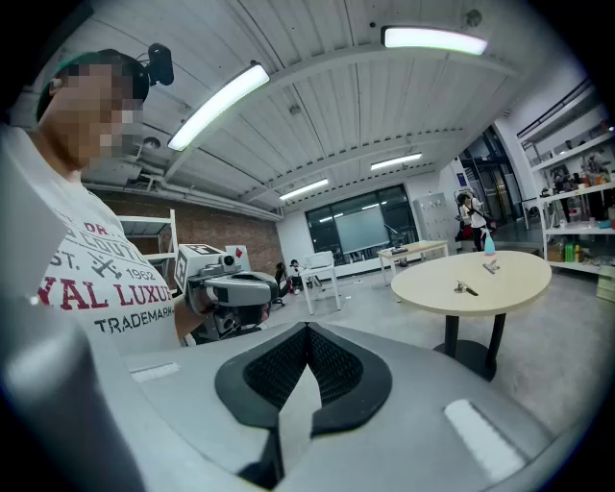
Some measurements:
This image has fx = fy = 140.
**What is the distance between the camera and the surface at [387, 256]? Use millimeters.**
The depth of the surface at [387, 256] is 2103 millimeters.

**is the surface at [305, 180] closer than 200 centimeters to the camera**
no

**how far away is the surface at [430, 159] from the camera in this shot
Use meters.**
Looking through the camera, the surface at [430, 159] is about 3.133 meters away.

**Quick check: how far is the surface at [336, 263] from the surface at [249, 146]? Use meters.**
Between the surface at [336, 263] and the surface at [249, 146], the distance is 4.192 meters.

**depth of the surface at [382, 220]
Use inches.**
Measured from the camera, the surface at [382, 220] is 174.8 inches away.

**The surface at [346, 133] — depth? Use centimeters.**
From where the picture was taken, the surface at [346, 133] is about 207.0 centimeters away.

